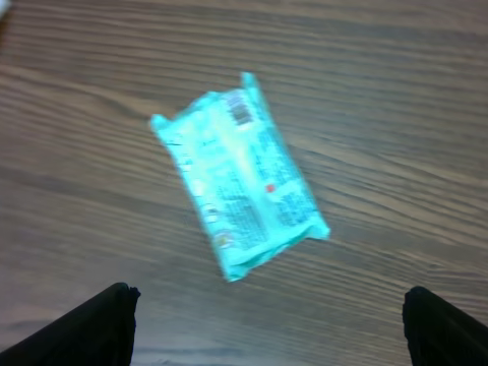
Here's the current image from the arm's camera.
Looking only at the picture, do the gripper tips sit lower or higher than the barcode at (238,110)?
The gripper tips are lower in the picture.
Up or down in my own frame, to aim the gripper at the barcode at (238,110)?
Move the gripper up.
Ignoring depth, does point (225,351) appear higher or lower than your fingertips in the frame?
In the frame, point (225,351) appears lower than the fingertips.
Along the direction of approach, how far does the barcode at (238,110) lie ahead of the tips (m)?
Approximately 0.155 meters.
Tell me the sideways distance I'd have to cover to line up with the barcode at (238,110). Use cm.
2.8 centimeters left.
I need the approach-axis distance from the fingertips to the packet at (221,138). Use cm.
Still 14.5 centimeters.
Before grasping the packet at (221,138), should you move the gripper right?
No.
